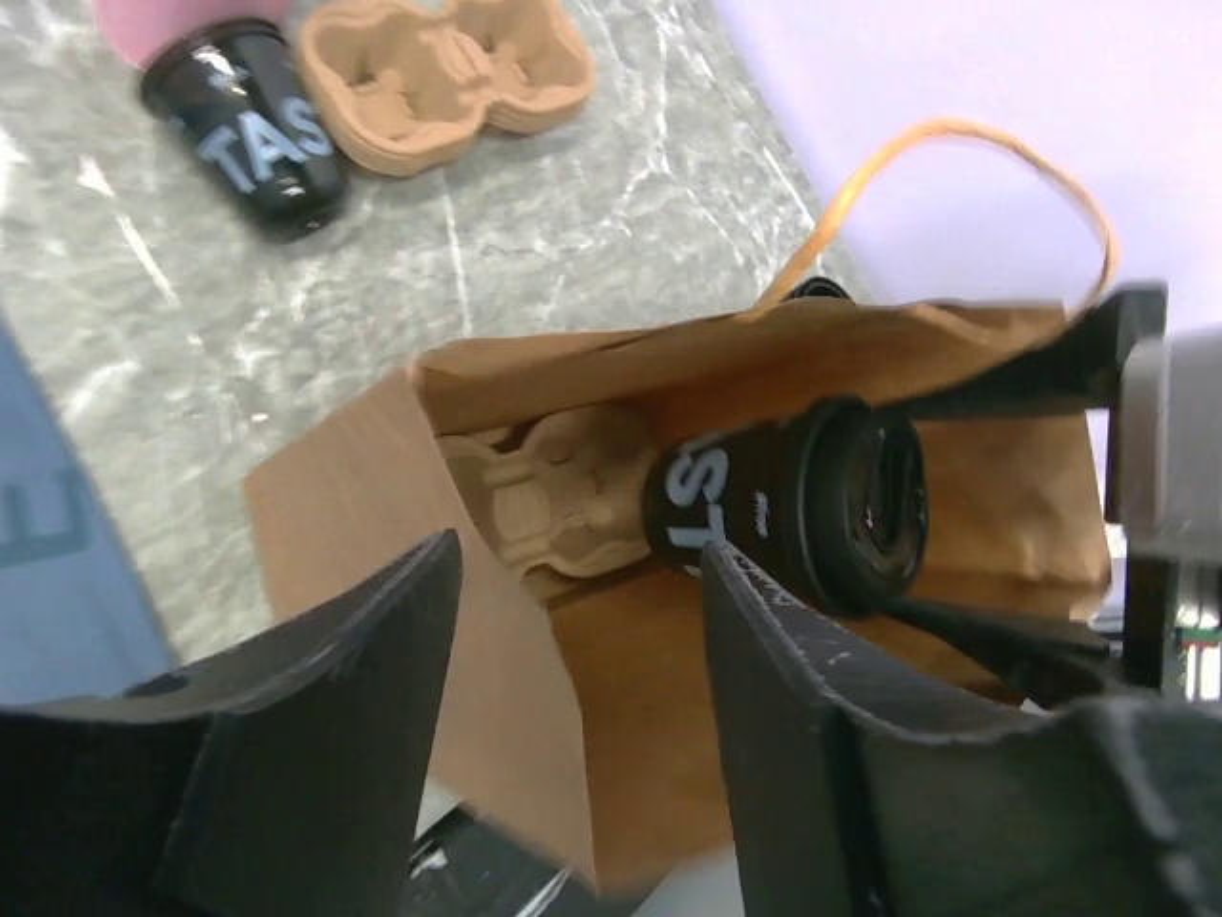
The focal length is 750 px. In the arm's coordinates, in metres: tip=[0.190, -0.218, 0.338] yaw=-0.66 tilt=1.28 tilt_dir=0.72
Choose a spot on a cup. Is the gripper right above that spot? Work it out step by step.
Cup: pixel (816, 491)
Spot straight below the gripper: (293, 661)
Error right in the picture ≈ 0.124 m
Error up in the picture ≈ 0.048 m
Picture right, in the arm's axes = (cos(yaw), sin(yaw)) = (cos(-0.66), sin(-0.66)) = (0.790, -0.613)
Picture up, in the arm's axes = (-sin(yaw), cos(yaw)) = (0.613, 0.790)
Move = error right * picture right + error up * picture up = 0.124 * (0.790, -0.613) + 0.048 * (0.613, 0.790) = (0.127, -0.038) m
Goal = tip + move = (0.190, -0.218) + (0.127, -0.038) = (0.317, -0.256) m
Distance to move = sqrt(0.127^2 + (-0.038)^2) = 0.133 m
Lined up (within 0.02 m)? 0.133 >= 0.02, so no
